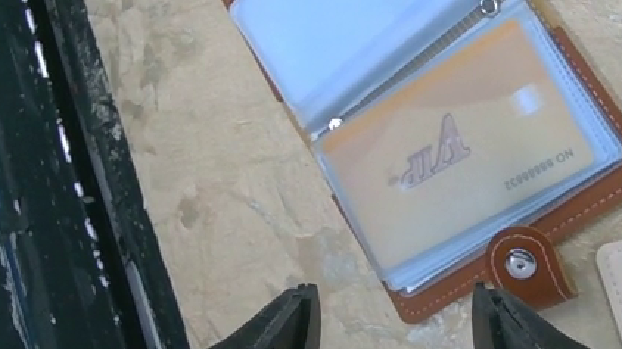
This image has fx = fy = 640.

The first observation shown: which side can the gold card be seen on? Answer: Right
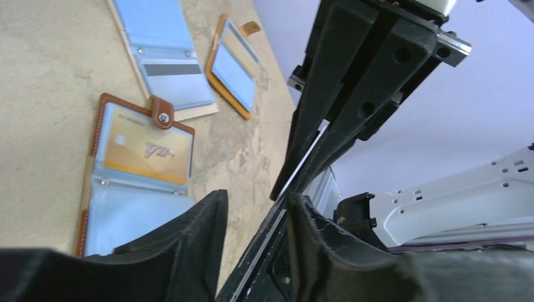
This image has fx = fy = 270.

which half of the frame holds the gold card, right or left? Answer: Left
